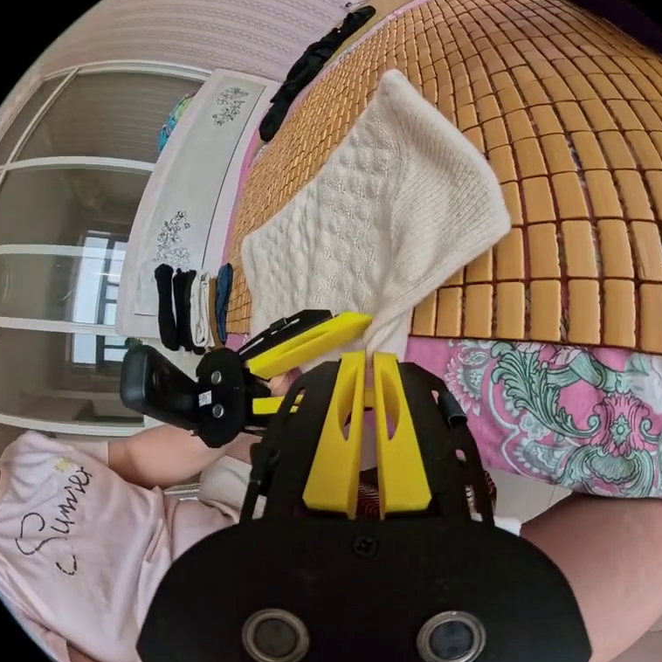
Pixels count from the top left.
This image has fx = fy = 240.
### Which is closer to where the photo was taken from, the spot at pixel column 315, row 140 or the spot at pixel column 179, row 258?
The spot at pixel column 315, row 140.

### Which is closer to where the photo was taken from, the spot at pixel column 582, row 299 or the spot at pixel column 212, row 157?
The spot at pixel column 582, row 299.

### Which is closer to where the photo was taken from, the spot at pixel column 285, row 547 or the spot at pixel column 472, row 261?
The spot at pixel column 285, row 547.

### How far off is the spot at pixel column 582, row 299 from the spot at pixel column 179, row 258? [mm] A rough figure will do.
Roughly 1331 mm.

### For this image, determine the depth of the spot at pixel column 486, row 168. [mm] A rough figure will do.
Roughly 113 mm.

